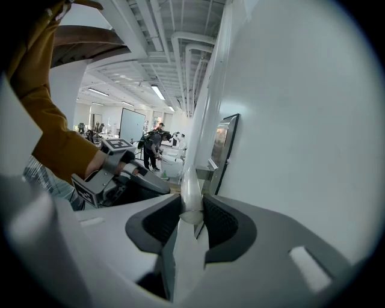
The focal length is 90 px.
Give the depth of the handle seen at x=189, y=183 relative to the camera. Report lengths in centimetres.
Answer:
11.8 centimetres.
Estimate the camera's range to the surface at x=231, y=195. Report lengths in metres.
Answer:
0.118 metres.
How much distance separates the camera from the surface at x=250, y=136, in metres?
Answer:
0.102 metres.
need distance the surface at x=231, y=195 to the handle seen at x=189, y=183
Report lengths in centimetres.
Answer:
6.3 centimetres.
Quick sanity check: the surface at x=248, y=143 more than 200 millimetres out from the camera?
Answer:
No.
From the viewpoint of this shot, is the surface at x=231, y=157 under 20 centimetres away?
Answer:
Yes.
